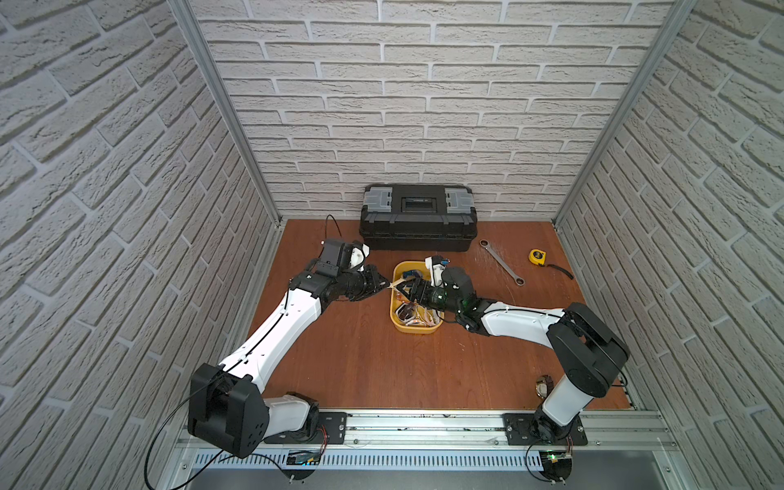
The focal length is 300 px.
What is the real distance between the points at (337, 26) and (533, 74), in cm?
54.6
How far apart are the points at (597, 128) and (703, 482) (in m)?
0.974
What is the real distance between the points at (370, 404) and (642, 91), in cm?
115.5
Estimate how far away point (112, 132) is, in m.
0.549
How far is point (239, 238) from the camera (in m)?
1.007
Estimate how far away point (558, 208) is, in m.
1.230
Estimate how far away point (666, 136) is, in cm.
75.9
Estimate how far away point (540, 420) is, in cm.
66.9
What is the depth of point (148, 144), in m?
0.626
